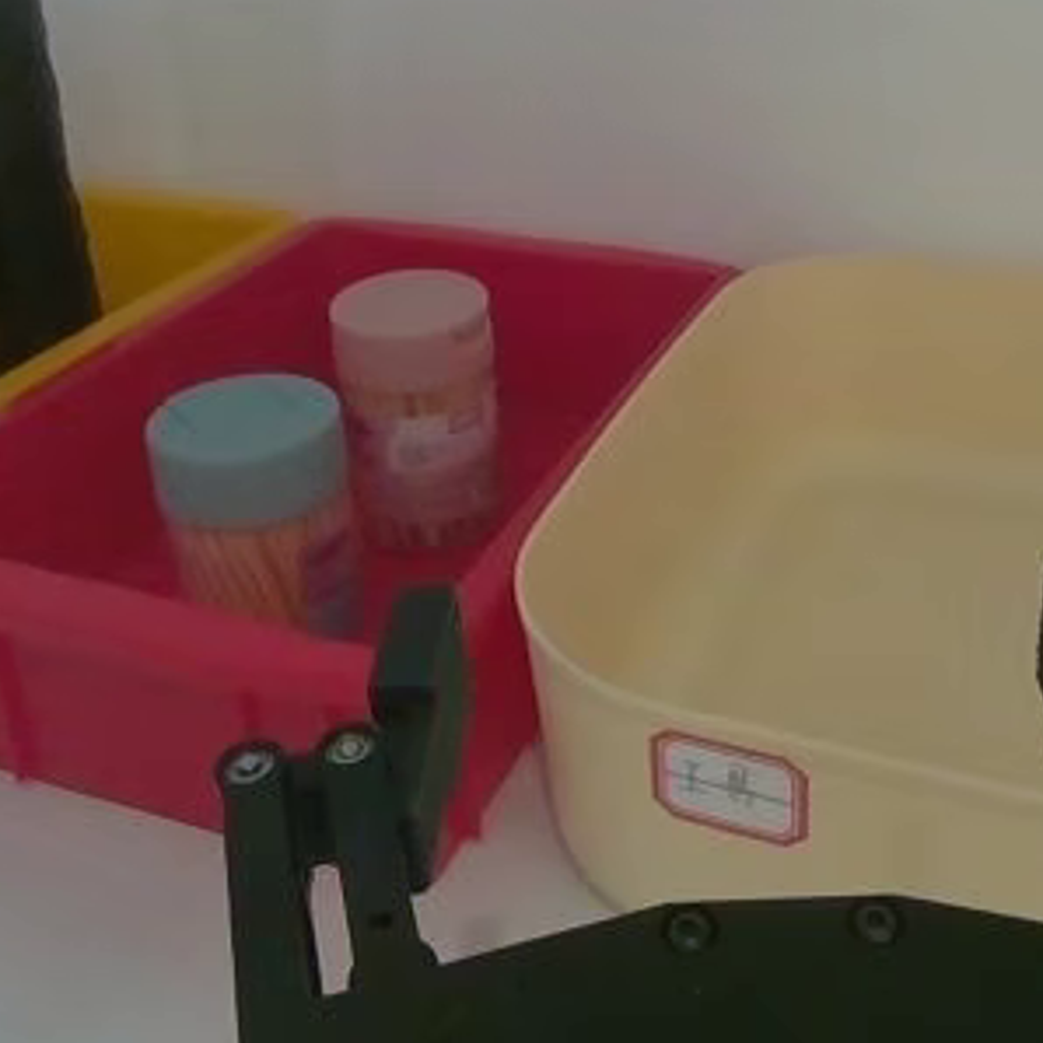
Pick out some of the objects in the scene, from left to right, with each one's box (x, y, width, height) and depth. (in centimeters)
jar with blue lid: [147, 374, 213, 263], 34.4 cm
jar with pink lid: [329, 270, 168, 280], 40.8 cm

